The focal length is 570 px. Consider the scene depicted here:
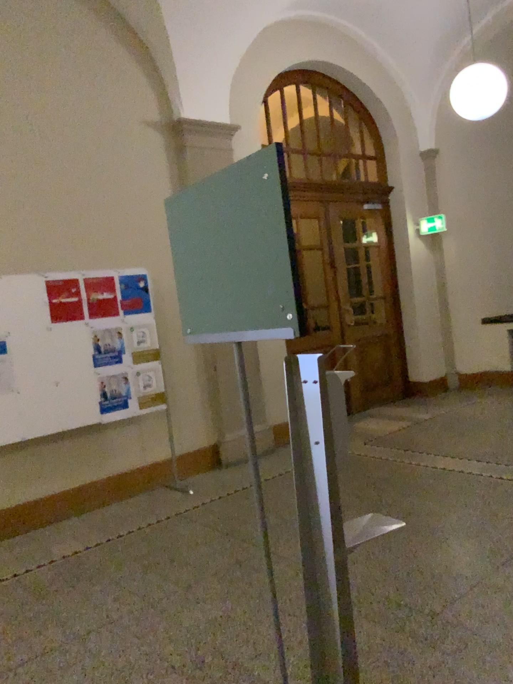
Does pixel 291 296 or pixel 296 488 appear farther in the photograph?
pixel 296 488

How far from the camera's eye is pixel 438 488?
13.5ft

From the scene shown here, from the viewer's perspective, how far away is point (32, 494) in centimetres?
447

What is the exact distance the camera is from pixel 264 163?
1.22m

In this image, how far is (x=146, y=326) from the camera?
4906mm

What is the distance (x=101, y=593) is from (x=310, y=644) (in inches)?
56.2

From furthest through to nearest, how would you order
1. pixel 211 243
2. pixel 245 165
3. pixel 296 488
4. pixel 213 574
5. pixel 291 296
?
pixel 213 574 > pixel 296 488 > pixel 211 243 > pixel 245 165 > pixel 291 296

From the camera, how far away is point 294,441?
1621 millimetres

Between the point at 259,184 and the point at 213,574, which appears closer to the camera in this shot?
the point at 259,184

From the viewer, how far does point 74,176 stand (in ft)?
16.1

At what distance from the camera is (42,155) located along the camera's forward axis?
15.3 feet

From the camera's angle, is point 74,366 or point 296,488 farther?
point 74,366

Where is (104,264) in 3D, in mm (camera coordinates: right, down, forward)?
(-1292, -599, 4895)

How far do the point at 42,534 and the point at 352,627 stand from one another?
298 cm

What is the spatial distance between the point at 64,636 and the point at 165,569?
28.2 inches

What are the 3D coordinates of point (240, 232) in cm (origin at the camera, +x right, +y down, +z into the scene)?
(-3, -23, 129)

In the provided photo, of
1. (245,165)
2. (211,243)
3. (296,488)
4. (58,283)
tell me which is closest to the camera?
(245,165)

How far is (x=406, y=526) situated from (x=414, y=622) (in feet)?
3.39

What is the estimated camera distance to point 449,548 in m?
3.21

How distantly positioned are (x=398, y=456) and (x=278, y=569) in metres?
2.18

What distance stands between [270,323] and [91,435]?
3.85m

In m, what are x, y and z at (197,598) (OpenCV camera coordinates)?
(-0.30, 1.38, 3.00)

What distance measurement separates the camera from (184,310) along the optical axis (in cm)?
156
